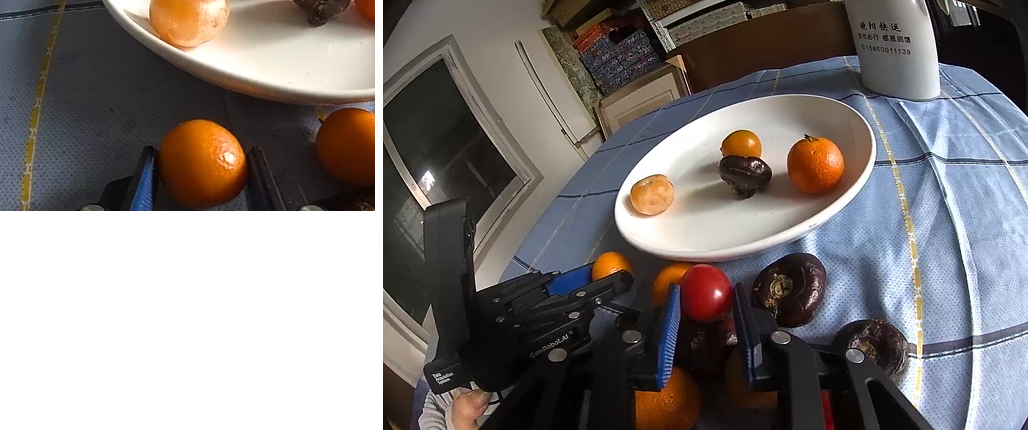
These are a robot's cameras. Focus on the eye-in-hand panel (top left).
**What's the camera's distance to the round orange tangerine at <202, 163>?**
Approximately 10.4 centimeters.

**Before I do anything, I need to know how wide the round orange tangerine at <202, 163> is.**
The round orange tangerine at <202, 163>: about 3.2 centimeters.

